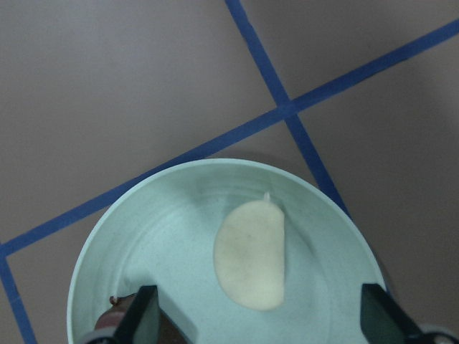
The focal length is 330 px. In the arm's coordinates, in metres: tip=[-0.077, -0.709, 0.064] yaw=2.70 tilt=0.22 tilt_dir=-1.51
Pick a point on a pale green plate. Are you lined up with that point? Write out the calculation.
Pale green plate: pixel (153, 238)
Where the gripper would land: (258, 279)
Offset right in the image ≈ -0.074 m
Offset up in the image ≈ 0.019 m
Image right, in the arm's axes = (cos(yaw), sin(yaw)) = (cos(2.70), sin(2.70)) = (-0.904, 0.427)
Image up, in the arm's axes = (-sin(yaw), cos(yaw)) = (-0.427, -0.904)
Move = offset right × image right + offset up × image up = -0.074 × (-0.904, 0.427) + 0.019 × (-0.427, -0.904) = (0.059, -0.049) m
Target = tip + move = (-0.077, -0.709) + (0.059, -0.049) = (-0.018, -0.758) m
Length of the move = √(0.059² + (-0.049)²) = 0.077 m
Lined up (within 0.02 m)? 0.077 ≥ 0.02, so no
